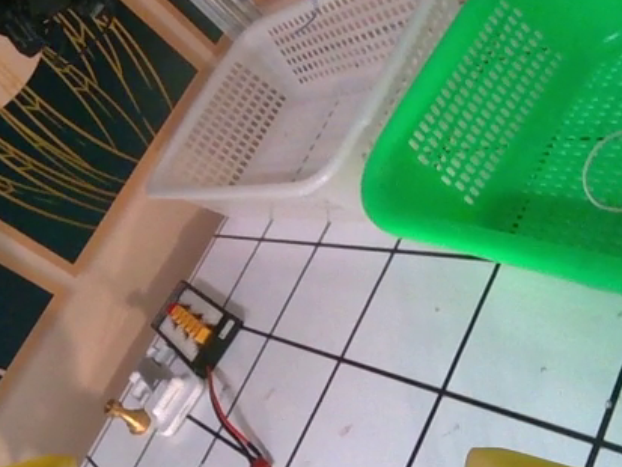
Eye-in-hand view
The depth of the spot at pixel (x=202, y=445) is 0.52 metres.
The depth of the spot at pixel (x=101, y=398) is 0.73 metres.
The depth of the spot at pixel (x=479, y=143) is 0.44 metres.
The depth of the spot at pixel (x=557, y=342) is 0.36 metres.
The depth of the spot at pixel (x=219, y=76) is 0.74 metres.
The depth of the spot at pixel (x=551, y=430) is 0.33 metres.
